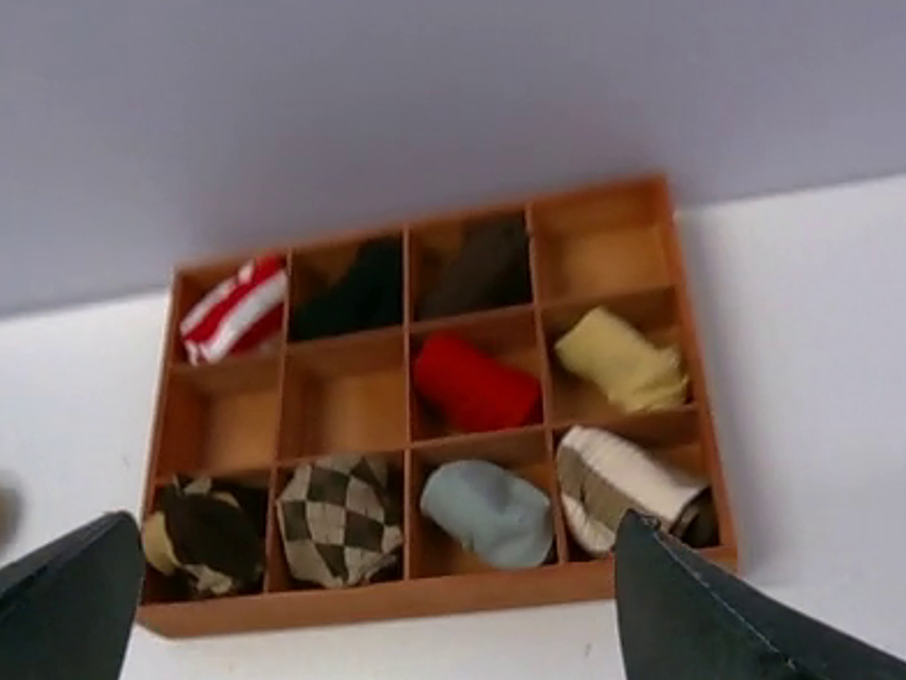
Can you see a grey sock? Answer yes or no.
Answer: yes
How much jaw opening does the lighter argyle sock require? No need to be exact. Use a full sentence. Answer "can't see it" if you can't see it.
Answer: The real-world width of the lighter argyle sock is close to 7 cm.
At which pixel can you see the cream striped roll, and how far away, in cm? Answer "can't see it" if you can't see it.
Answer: (x=629, y=484), 48 cm
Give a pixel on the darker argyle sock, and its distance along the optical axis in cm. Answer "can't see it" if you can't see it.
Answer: (x=204, y=537), 52 cm
